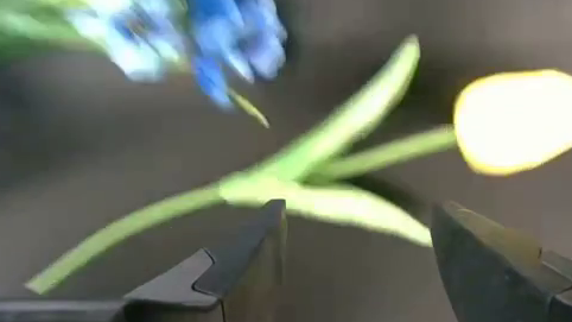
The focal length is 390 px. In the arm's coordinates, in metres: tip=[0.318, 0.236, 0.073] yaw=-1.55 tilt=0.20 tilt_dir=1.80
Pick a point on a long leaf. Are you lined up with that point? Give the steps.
Long leaf: at (358, 115)
Where the gripper would land: (388, 128)
Offset right in the image: about -0.014 m
Offset up in the image: about 0.008 m
Image right, in the arm's axes = (cos(yaw), sin(yaw)) = (cos(-1.55), sin(-1.55)) = (0.021, -1.000)
Image up, in the arm's axes = (-sin(yaw), cos(yaw)) = (1.000, 0.021)
Move = offset right * image right + offset up * image up = -0.014 * (0.021, -1.000) + 0.008 * (1.000, 0.021) = (0.008, 0.014) m
Target = tip + move = (0.318, 0.236) + (0.008, 0.014) = (0.326, 0.250) m
Distance to move = sqrt(0.008^2 + 0.014^2) = 0.016 m
Lined up (within 0.02 m)? 0.016 < 0.02, so yes
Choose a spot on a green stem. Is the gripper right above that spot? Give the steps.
Green stem: at (421, 144)
Where the gripper would land: (388, 128)
Offset right in the image: about 0.016 m
Offset up in the image: about -0.007 m
Image right, in the arm's axes = (cos(yaw), sin(yaw)) = (cos(-1.55), sin(-1.55)) = (0.021, -1.000)
Image up, in the arm's axes = (-sin(yaw), cos(yaw)) = (1.000, 0.021)
Move = offset right * image right + offset up * image up = 0.016 * (0.021, -1.000) + (-0.007) * (1.000, 0.021) = (-0.007, -0.016) m
Target = tip + move = (0.318, 0.236) + (-0.007, -0.016) = (0.311, 0.220) m
Distance to move = sqrt((-0.007)^2 + (-0.016)^2) = 0.017 m
Lined up (within 0.02 m)? 0.017 < 0.02, so yes
